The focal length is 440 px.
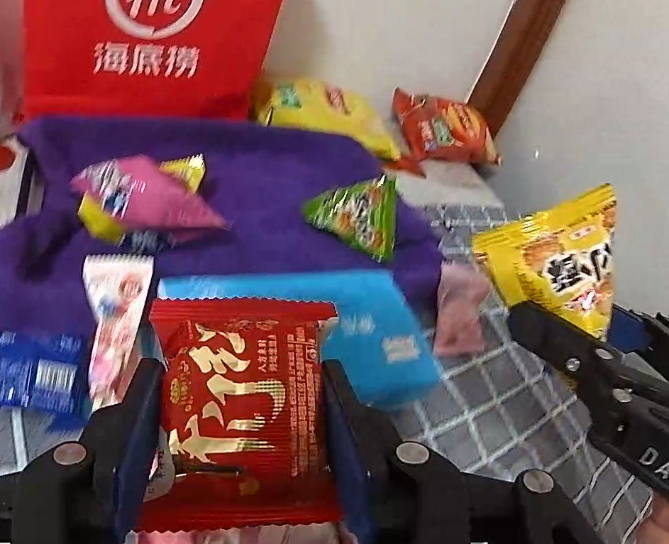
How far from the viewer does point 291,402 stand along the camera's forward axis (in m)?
0.103

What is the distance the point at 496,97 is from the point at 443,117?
158 millimetres

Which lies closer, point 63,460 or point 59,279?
point 63,460

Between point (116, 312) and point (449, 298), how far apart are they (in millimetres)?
256

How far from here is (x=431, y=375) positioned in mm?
255

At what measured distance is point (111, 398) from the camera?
0.183 meters

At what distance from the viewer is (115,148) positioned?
0.345 metres

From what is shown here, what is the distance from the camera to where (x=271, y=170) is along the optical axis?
416 millimetres

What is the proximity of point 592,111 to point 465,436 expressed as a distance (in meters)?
0.544

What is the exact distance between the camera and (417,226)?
1.260ft

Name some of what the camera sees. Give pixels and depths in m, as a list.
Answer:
- red packet (244, 406): 0.100 m
- purple cloth (269, 200): 0.386 m
- dark blue packet (35, 378): 0.190 m

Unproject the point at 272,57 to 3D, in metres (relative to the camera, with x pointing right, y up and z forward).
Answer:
(-0.069, 0.270, 0.499)

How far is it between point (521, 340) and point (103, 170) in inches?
10.65

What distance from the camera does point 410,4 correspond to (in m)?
0.524

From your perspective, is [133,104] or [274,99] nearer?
[133,104]

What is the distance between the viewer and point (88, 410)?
200 millimetres

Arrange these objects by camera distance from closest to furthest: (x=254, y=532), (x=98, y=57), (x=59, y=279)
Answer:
(x=254, y=532) < (x=59, y=279) < (x=98, y=57)

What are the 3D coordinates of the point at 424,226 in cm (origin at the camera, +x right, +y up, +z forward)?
(8.1, 4.0, 38.3)
